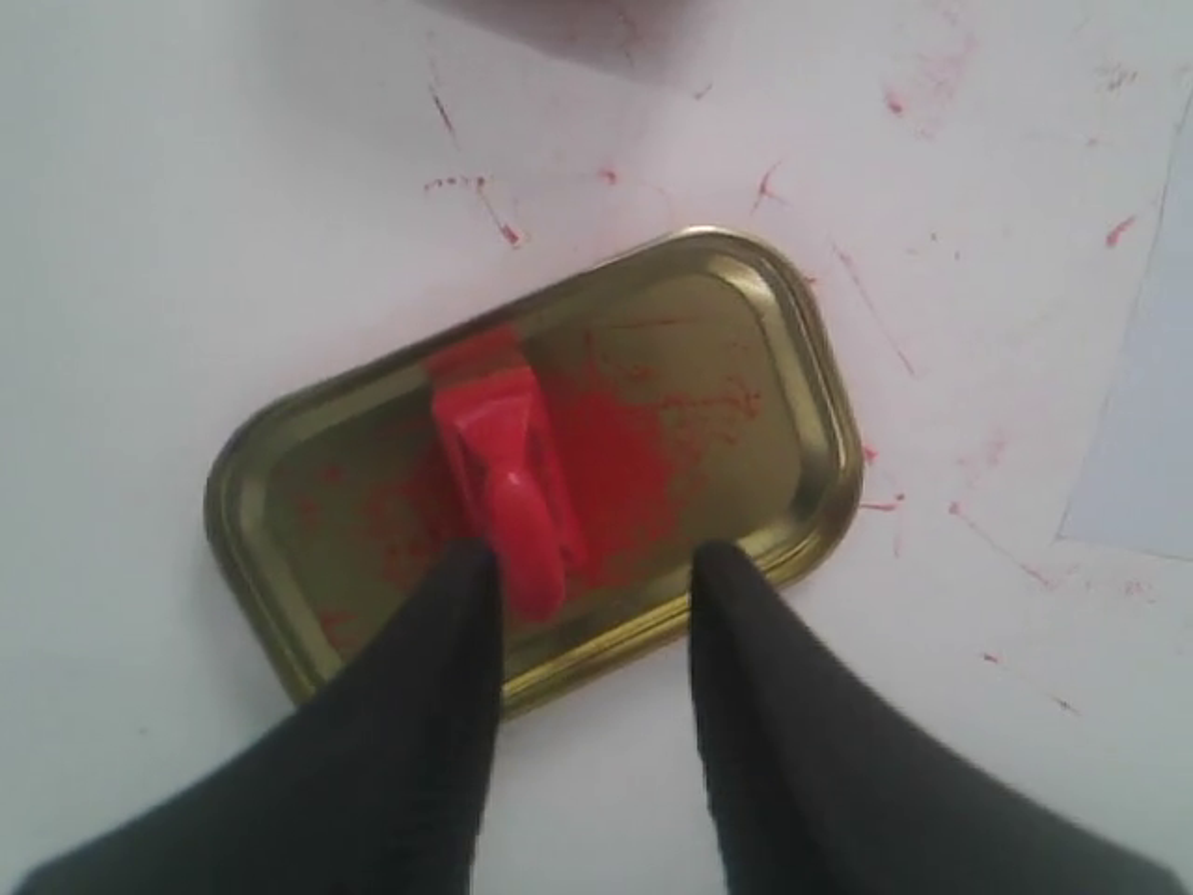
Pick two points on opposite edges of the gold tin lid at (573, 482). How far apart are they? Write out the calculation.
True size: about 14.2 cm
Endpoints: (251, 619), (836, 371)
Apparent size = sqrt((836 - 251)^2 + (619 - 371)^2) = 635 px
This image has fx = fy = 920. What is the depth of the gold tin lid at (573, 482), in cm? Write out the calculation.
Distance from the camera = focal length * true size / apparent size = 920 * 14.2 / 635 = 20.6 cm
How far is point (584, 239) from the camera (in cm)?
20.2
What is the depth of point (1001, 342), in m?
0.226
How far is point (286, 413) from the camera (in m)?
0.194
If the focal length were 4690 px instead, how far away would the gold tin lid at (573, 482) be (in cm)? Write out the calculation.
Distance from the camera = focal length * true size / apparent size = 4690 * 14.2 / 635 = 104.9 cm
